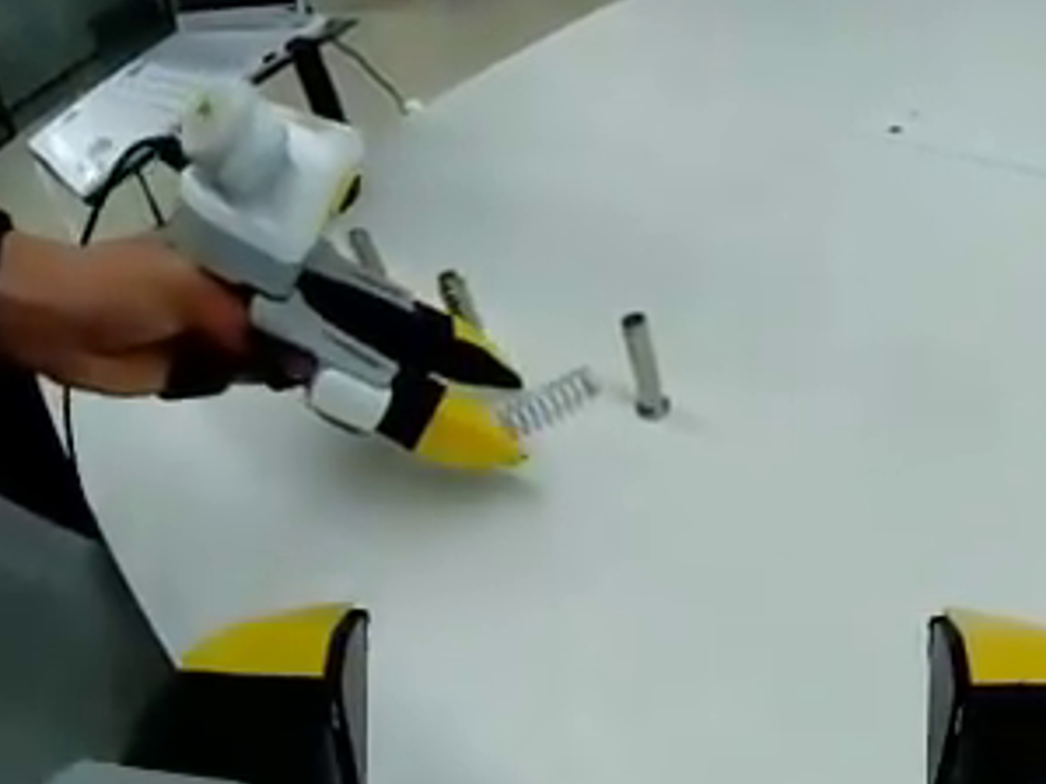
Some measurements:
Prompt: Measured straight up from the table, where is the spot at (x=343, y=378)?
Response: 8.7 cm.

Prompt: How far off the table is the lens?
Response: 26.3 cm.

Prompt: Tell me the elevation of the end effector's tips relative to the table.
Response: 13.8 cm.

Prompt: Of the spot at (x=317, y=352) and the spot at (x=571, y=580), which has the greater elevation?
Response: The spot at (x=317, y=352).

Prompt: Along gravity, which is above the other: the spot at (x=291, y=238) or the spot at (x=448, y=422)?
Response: The spot at (x=291, y=238).

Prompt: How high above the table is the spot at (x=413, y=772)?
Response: 0.0 cm.

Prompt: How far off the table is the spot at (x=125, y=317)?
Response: 14.4 cm.

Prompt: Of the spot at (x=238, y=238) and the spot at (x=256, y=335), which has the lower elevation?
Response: The spot at (x=256, y=335).

